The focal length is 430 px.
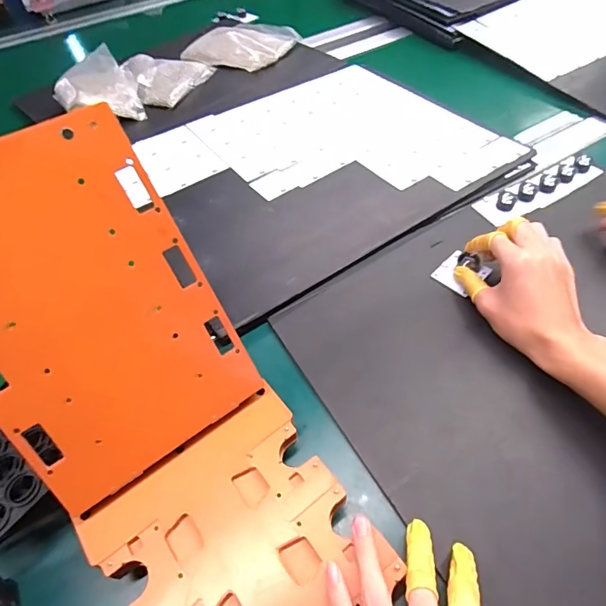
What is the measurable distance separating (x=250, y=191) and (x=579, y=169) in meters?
0.42

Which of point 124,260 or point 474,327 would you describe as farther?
point 474,327

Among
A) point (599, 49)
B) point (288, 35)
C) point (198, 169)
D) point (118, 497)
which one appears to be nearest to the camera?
point (118, 497)

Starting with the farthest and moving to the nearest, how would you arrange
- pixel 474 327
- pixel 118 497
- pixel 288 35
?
pixel 288 35 → pixel 474 327 → pixel 118 497

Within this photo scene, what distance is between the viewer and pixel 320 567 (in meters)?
0.29

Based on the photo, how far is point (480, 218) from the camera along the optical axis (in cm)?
51.0

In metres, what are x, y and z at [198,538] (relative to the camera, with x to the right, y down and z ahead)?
(-0.073, 0.164, 0.302)

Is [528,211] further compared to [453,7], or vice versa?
[453,7]

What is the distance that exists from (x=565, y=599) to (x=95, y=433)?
33.7cm

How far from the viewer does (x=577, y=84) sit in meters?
0.67

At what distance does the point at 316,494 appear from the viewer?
1.024 ft

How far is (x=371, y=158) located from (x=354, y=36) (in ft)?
1.58

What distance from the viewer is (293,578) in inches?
11.22

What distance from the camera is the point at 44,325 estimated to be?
0.925 ft

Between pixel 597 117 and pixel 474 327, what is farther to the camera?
pixel 597 117

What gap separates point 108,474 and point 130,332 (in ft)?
0.34

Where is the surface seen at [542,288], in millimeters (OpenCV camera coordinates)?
(206, -13, 374)

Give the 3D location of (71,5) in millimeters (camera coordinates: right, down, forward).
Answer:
(-552, -708, 1038)

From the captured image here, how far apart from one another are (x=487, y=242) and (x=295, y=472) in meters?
0.28

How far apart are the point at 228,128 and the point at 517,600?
643mm

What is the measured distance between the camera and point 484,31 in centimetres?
78.0

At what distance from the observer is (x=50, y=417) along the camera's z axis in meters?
0.28

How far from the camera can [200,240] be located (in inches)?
19.22
